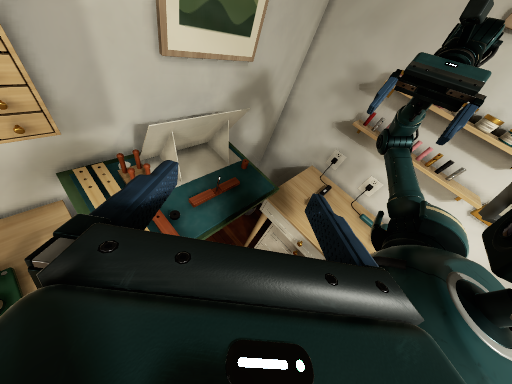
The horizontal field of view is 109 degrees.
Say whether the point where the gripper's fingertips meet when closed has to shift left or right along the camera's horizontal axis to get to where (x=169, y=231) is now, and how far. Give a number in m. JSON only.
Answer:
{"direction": "left", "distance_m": 0.276}

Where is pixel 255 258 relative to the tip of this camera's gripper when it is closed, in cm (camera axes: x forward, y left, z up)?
(-9.0, -0.7, -2.6)

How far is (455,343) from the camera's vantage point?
216mm

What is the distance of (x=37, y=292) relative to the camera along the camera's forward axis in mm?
39

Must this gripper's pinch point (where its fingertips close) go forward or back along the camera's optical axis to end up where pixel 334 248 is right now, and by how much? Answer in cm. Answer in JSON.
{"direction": "back", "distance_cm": 4.0}

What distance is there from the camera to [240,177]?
0.882m

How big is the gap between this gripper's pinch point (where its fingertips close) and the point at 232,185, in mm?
665

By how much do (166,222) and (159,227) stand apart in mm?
26

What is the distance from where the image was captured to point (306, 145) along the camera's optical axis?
54.72 inches

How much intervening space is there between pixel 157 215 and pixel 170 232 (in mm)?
79

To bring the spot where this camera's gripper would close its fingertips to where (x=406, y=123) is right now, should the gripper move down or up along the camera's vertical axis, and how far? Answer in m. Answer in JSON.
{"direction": "up", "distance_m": 0.190}

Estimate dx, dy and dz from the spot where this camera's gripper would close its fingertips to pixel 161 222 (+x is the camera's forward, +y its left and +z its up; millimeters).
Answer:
(457, 308, -105)

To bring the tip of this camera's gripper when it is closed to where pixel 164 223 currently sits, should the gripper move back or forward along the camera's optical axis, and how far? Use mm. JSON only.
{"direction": "forward", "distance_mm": 458}

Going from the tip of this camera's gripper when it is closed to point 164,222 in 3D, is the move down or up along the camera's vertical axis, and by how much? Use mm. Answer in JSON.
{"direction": "down", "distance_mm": 105}

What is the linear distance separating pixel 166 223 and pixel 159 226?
0.074 feet

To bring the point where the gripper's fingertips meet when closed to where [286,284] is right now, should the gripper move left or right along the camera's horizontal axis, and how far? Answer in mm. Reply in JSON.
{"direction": "right", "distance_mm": 17}

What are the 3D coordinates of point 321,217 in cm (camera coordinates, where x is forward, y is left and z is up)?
(13.5, -4.9, -1.9)

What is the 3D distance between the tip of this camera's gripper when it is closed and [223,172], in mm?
737

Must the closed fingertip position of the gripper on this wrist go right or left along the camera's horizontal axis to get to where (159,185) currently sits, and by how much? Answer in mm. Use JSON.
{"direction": "left", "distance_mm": 50}

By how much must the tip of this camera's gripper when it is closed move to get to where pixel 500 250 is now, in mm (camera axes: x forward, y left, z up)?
(47, -275, -67)
